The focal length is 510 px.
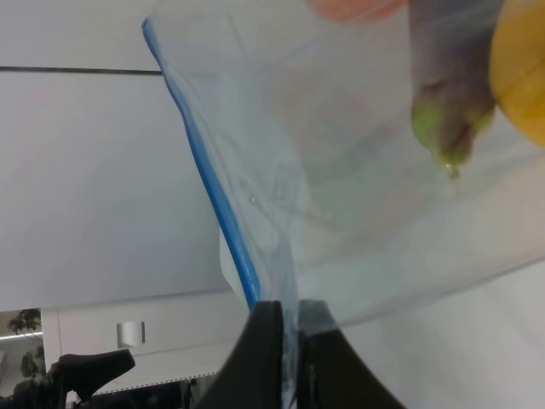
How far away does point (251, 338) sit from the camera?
0.318 ft

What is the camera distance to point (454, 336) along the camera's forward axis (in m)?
0.33

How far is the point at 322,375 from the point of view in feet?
0.29

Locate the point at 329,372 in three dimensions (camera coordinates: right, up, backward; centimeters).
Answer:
(1.0, -2.8, -8.7)

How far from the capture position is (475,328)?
312mm

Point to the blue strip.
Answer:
[216,200]

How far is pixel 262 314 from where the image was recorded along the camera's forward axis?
0.349ft

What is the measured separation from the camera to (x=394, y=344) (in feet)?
1.28

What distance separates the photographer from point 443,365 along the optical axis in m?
0.34

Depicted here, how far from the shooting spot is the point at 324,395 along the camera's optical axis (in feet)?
0.27
